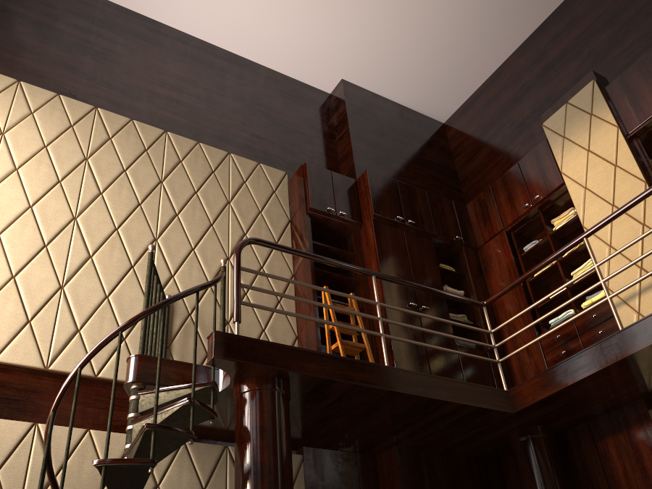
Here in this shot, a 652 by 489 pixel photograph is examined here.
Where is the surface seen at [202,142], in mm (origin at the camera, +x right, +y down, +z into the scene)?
(-1116, -923, 5774)

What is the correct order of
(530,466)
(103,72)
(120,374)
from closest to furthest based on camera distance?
(120,374), (530,466), (103,72)

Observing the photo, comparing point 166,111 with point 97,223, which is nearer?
point 97,223

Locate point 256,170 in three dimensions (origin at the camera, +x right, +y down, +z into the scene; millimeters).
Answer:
(-645, -682, 5906)

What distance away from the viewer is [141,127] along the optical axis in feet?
17.8

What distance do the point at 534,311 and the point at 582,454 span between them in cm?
137

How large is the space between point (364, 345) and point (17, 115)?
314 centimetres

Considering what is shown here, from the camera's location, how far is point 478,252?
626 centimetres

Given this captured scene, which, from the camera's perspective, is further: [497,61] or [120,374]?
[497,61]

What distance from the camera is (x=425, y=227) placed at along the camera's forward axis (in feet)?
19.7

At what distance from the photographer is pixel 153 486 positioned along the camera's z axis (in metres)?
3.88

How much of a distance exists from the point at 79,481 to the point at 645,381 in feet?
11.4

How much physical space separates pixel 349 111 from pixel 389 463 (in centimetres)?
372

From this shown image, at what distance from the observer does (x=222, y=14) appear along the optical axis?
638 cm

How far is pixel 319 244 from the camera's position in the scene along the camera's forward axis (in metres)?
5.48

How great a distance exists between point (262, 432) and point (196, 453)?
94 cm

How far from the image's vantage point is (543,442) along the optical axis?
455 centimetres

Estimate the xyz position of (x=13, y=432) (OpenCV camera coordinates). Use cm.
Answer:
(-177, 106, 362)

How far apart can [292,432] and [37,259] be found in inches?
81.5

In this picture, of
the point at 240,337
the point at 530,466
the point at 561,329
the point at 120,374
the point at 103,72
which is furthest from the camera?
the point at 103,72

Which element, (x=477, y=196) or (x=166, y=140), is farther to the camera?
(x=477, y=196)

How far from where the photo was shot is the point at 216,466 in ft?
13.7

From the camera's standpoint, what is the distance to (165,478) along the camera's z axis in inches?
155
